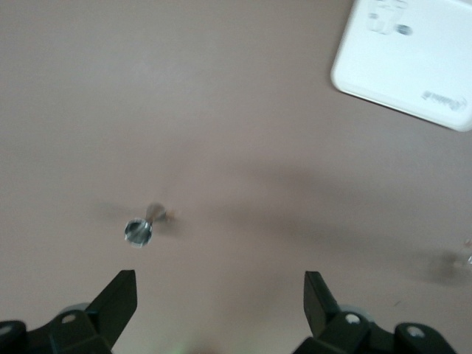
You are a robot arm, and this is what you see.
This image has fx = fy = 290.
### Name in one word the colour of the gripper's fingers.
black

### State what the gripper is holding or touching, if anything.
nothing

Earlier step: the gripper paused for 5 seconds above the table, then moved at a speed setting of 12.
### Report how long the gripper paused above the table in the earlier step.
5 seconds

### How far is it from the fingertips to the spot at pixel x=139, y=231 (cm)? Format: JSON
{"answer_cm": 36.8}

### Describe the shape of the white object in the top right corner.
rectangular with rounded corners

